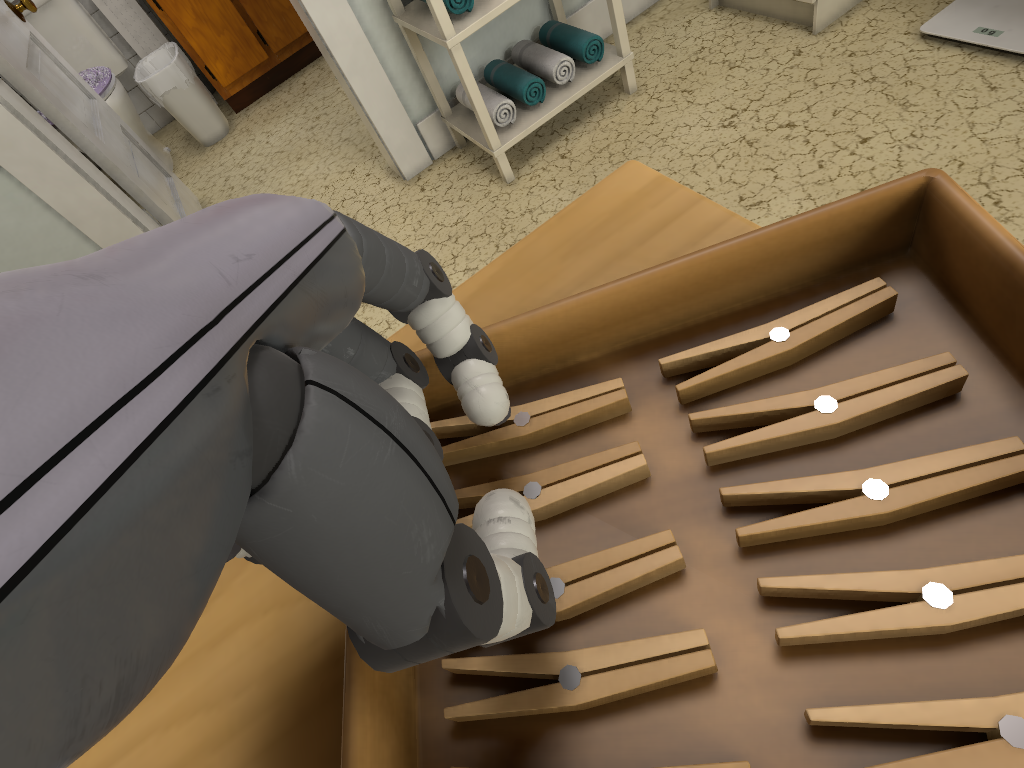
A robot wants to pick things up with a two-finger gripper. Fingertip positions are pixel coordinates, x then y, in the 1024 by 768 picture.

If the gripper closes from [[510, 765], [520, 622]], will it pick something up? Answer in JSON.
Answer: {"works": true}

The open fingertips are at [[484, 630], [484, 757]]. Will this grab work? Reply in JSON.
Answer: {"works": true}

